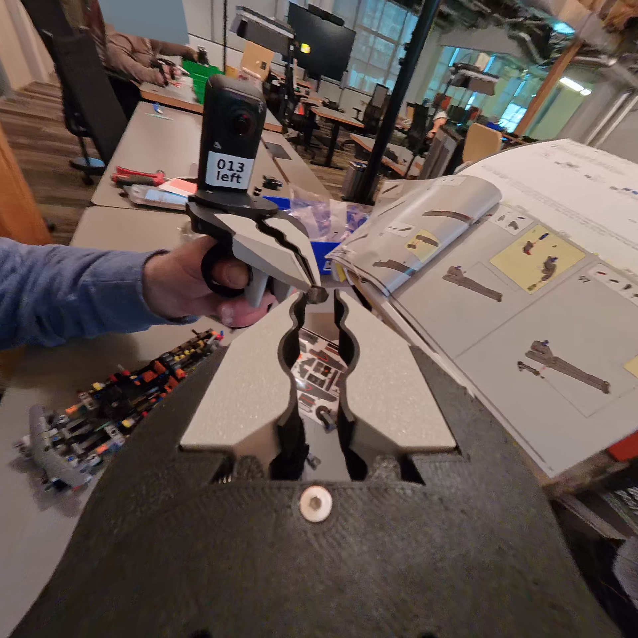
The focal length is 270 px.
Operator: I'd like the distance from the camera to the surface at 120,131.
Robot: Around 102.5 centimeters.
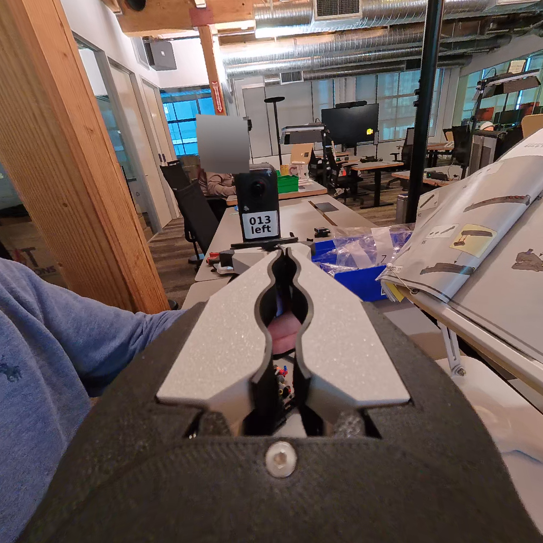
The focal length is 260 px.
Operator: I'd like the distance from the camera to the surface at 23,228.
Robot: Around 251.7 centimeters.
